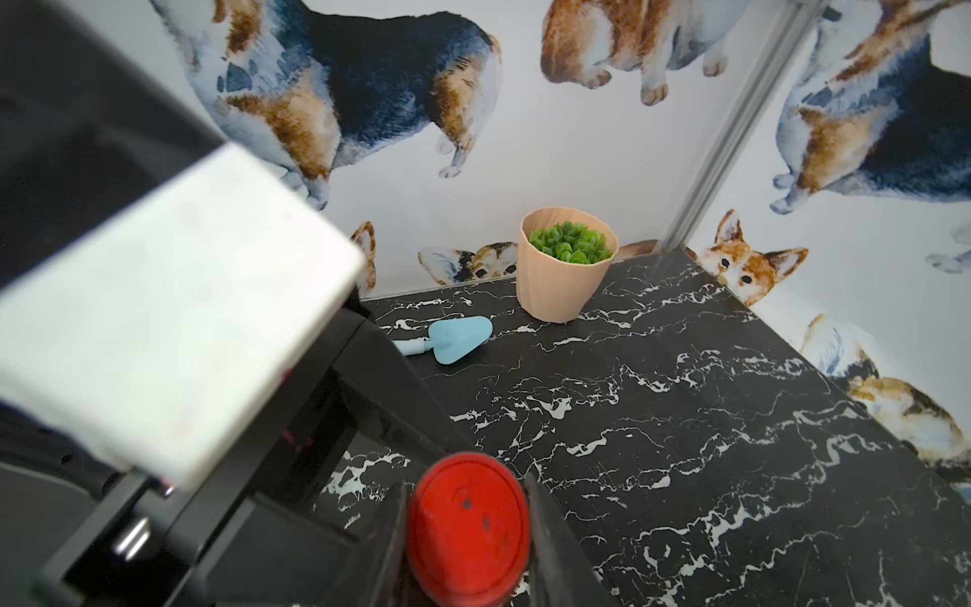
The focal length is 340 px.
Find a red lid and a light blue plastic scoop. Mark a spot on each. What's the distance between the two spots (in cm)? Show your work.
Red lid: pixel (470, 511), depth ≈ 8.2 cm
Light blue plastic scoop: pixel (456, 336), depth ≈ 46.6 cm
Gap across the image ≈ 2.2 cm
Depth gap = 46.6 - 8.2 = 38.4 cm
Distance = √(gap across the image² + depth gap²) = √(2.2² + 38.4²) = 38.5 cm
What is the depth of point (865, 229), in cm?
46.0
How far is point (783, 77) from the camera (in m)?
0.502
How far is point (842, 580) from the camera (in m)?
0.324
